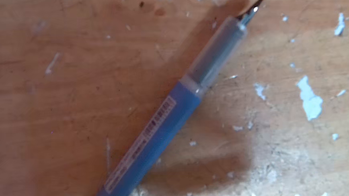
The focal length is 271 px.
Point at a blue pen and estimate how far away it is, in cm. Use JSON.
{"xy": [153, 134], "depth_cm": 10.4}
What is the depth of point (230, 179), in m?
0.12
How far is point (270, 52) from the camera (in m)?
0.12
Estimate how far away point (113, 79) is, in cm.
10.8
